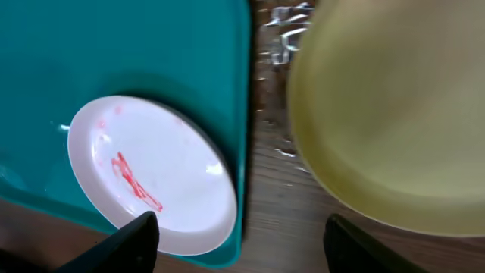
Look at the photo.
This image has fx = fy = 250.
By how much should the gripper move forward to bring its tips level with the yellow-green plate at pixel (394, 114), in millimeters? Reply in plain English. The approach depth from the fingertips to the yellow-green plate at pixel (394, 114) is about 88 millimeters.
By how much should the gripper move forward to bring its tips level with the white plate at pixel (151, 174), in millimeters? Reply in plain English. The approach depth from the fingertips to the white plate at pixel (151, 174) is about 150 millimeters.
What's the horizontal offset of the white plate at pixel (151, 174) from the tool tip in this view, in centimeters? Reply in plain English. To line the gripper up with the white plate at pixel (151, 174), it needs to move 9.6 centimeters to the left.
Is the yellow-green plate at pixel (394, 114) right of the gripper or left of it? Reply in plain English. The side of the gripper that the yellow-green plate at pixel (394, 114) is on is the right.
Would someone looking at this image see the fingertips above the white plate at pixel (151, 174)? No.
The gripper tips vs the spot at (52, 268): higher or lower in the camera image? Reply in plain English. The gripper tips are higher in the camera image.
